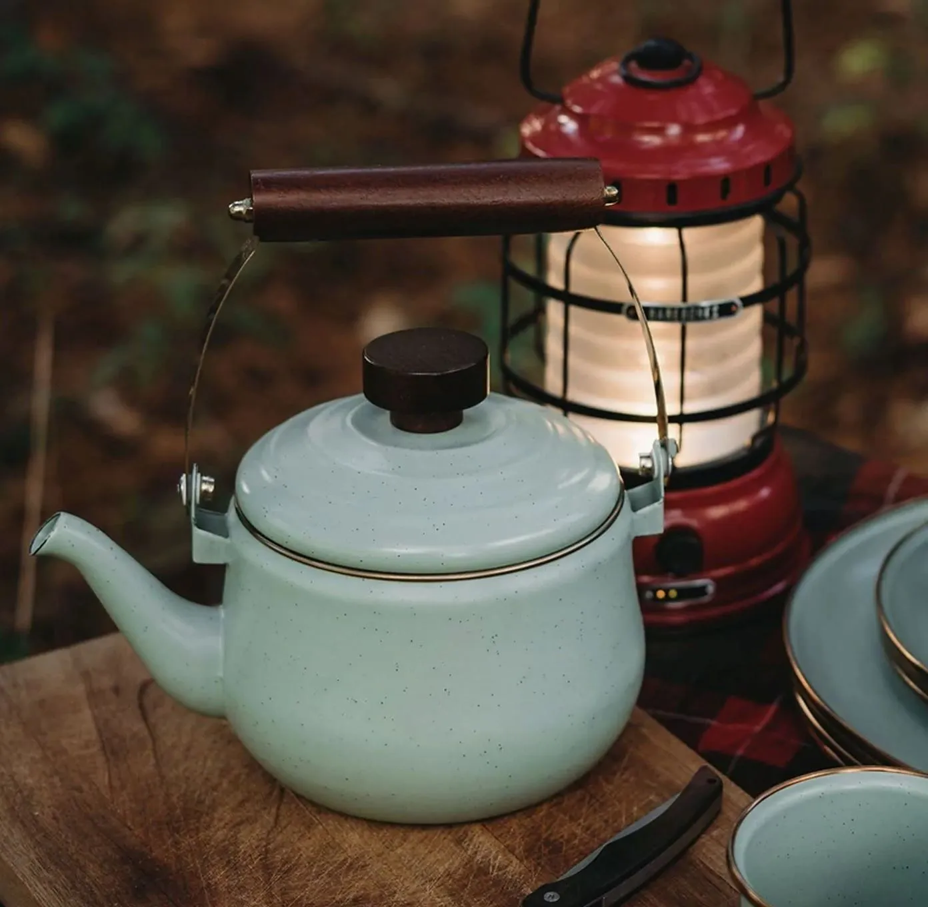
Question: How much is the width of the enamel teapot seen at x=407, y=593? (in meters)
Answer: 0.23

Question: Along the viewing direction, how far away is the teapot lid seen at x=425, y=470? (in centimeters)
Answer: 83

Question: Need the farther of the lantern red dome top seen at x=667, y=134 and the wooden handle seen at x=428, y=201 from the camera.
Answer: lantern red dome top

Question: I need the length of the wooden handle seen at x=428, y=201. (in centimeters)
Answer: 13

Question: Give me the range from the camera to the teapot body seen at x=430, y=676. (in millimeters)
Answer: 812

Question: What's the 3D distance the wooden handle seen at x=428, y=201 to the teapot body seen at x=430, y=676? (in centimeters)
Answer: 18

